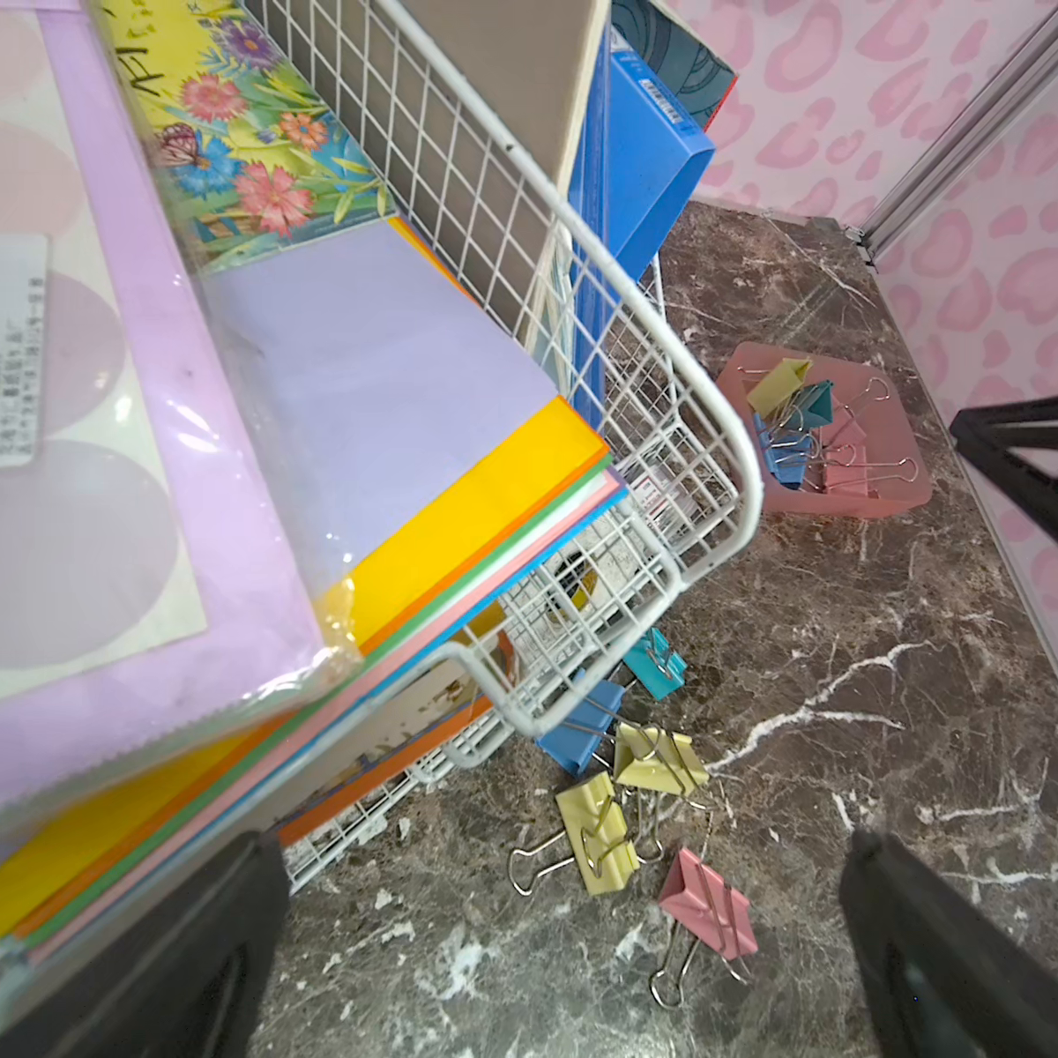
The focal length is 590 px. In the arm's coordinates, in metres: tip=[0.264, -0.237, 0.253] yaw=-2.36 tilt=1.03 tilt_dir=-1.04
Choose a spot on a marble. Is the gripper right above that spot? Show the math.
Marble: at (874, 703)
Where the gripper would land: (381, 875)
Gap right in the picture: about 0.344 m
Gap up in the picture: about 0.104 m
Picture right, in the arm's axes = (cos(yaw), sin(yaw)) = (cos(-2.36), sin(-2.36)) = (-0.710, -0.704)
Picture up, in the arm's axes = (-sin(yaw), cos(yaw)) = (0.704, -0.710)
Move = gap right * picture right + gap up * picture up = 0.344 * (-0.710, -0.704) + 0.104 * (0.704, -0.710) = (-0.171, -0.316) m
Goal = tip + move = (0.264, -0.237) + (-0.171, -0.316) = (0.093, -0.553) m
Length of the move = sqrt((-0.171)^2 + (-0.316)^2) = 0.359 m
Lined up (within 0.02 m)? 0.359 >= 0.02, so no
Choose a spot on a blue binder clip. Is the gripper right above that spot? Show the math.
Blue binder clip: at (574, 740)
Where the gripper would land: (381, 875)
Gap right in the picture: about 0.095 m
Gap up in the picture: about 0.061 m
Picture right, in the arm's axes = (cos(yaw), sin(yaw)) = (cos(-2.36), sin(-2.36)) = (-0.710, -0.704)
Picture up, in the arm's axes = (-sin(yaw), cos(yaw)) = (0.704, -0.710)
Move = gap right * picture right + gap up * picture up = 0.095 * (-0.710, -0.704) + 0.061 * (0.704, -0.710) = (-0.025, -0.110) m
Goal = tip + move = (0.264, -0.237) + (-0.025, -0.110) = (0.239, -0.347) m
Length of the move = sqrt((-0.025)^2 + (-0.110)^2) = 0.113 m
Lined up (within 0.02 m)? 0.113 >= 0.02, so no
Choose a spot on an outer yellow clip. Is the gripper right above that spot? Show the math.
Outer yellow clip: at (597, 828)
Where the gripper would land: (381, 875)
Gap right in the picture: about 0.100 m
Gap up in the picture: about 0.019 m
Picture right, in the arm's axes = (cos(yaw), sin(yaw)) = (cos(-2.36), sin(-2.36)) = (-0.710, -0.704)
Picture up, in the arm's axes = (-sin(yaw), cos(yaw)) = (0.704, -0.710)
Move = gap right * picture right + gap up * picture up = 0.100 * (-0.710, -0.704) + 0.019 * (0.704, -0.710) = (-0.058, -0.084) m
Goal = tip + move = (0.264, -0.237) + (-0.058, -0.084) = (0.206, -0.321) m
Length of the move = sqrt((-0.058)^2 + (-0.084)^2) = 0.102 m
Lined up (within 0.02 m)? 0.102 >= 0.02, so no
